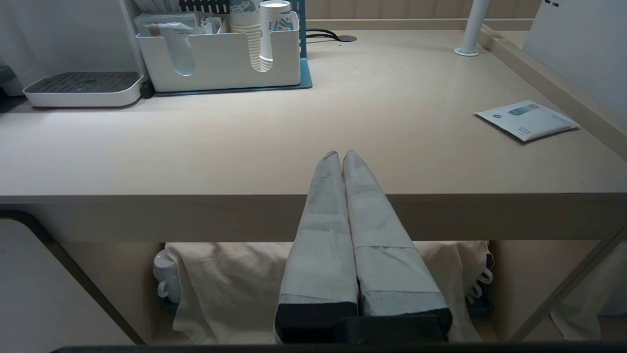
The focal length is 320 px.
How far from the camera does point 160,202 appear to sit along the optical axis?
1.295 ft

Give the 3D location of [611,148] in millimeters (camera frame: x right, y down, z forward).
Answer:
(422, -47, 446)

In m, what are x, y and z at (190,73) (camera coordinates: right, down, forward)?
(-0.223, -0.197, 0.577)

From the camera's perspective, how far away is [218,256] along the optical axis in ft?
2.317

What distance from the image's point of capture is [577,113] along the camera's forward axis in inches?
19.85

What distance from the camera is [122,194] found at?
1.275 feet

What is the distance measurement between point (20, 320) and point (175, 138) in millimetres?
488

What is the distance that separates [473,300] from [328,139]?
0.562 m

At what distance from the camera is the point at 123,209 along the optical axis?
15.96 inches

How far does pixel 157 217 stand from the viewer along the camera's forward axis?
0.413m

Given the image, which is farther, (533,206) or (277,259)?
(277,259)

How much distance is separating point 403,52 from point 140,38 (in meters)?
0.558

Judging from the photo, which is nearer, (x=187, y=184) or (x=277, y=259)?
(x=187, y=184)

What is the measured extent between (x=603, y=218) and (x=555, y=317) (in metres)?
0.484

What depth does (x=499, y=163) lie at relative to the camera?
424 millimetres

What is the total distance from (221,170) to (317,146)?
13.8cm

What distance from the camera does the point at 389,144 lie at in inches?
18.21

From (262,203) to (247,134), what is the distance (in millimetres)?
142

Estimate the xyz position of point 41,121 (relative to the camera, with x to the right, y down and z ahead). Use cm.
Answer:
(-45.2, -10.0, 52.8)

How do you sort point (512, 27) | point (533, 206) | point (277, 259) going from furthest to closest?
1. point (512, 27)
2. point (277, 259)
3. point (533, 206)

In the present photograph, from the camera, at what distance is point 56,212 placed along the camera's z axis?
1.364 feet

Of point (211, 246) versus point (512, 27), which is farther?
point (512, 27)

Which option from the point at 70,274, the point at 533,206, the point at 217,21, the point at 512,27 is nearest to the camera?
the point at 533,206
